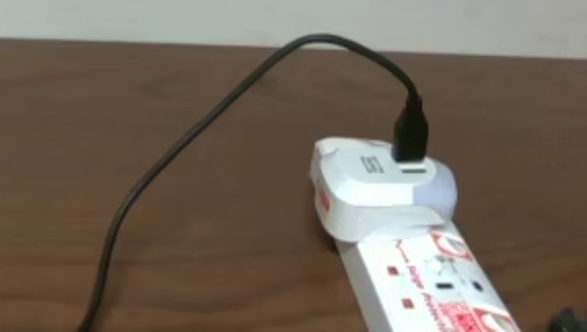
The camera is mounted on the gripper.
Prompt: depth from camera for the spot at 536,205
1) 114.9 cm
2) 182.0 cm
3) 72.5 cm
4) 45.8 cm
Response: 4

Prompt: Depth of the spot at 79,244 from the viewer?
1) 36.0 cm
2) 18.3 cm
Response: 1

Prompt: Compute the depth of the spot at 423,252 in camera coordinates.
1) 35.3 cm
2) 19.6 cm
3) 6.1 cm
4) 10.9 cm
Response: 1

